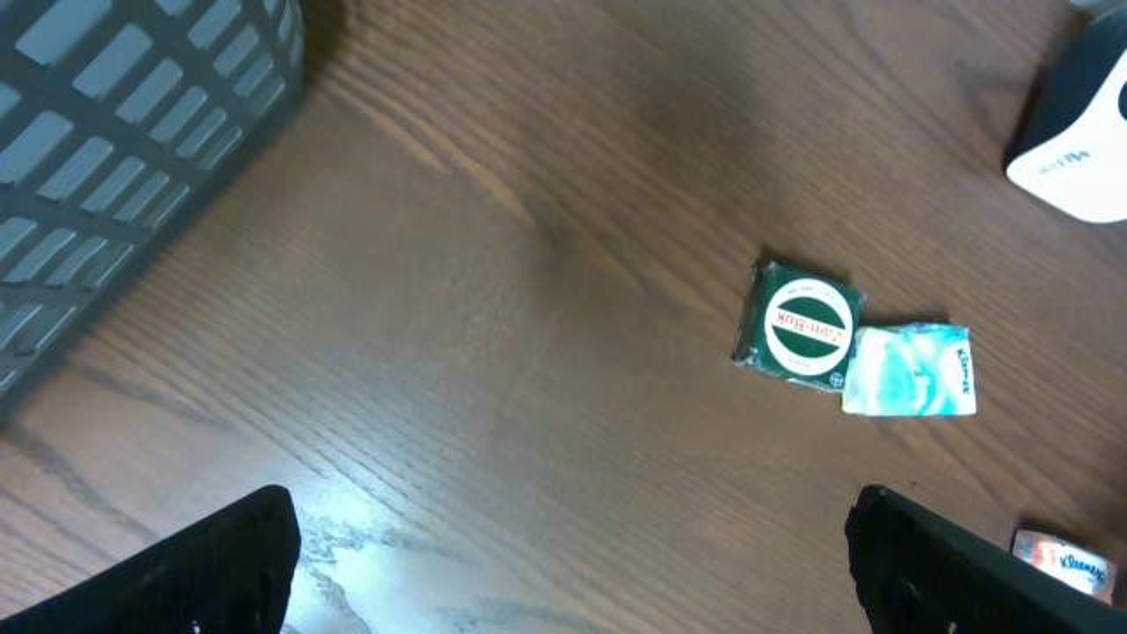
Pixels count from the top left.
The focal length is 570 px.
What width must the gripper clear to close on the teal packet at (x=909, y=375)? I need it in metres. 0.05 metres
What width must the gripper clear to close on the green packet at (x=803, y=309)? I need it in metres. 0.06 metres
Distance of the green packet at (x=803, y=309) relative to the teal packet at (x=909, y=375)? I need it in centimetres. 7 centimetres
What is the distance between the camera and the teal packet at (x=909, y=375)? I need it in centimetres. 33 centimetres
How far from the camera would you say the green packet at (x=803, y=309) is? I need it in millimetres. 332 millimetres
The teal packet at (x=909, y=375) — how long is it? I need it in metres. 0.08 metres
